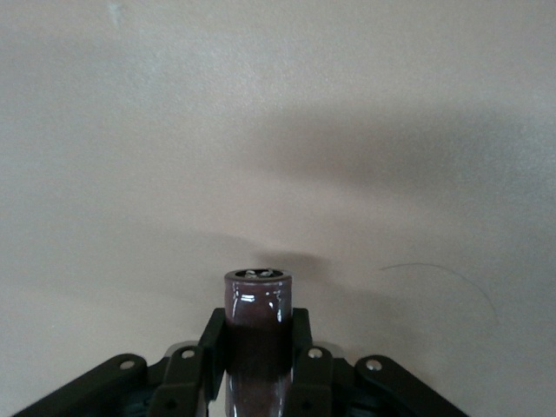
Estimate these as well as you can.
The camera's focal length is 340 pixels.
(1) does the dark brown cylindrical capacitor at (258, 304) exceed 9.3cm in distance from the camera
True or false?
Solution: true
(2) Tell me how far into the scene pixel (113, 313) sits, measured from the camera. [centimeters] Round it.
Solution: 20cm
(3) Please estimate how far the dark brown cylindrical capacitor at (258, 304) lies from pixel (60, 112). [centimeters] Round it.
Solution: 14cm
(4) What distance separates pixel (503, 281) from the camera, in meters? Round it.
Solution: 0.16m
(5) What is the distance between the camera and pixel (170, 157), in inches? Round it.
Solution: 7in
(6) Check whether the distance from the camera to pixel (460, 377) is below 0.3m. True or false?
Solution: true
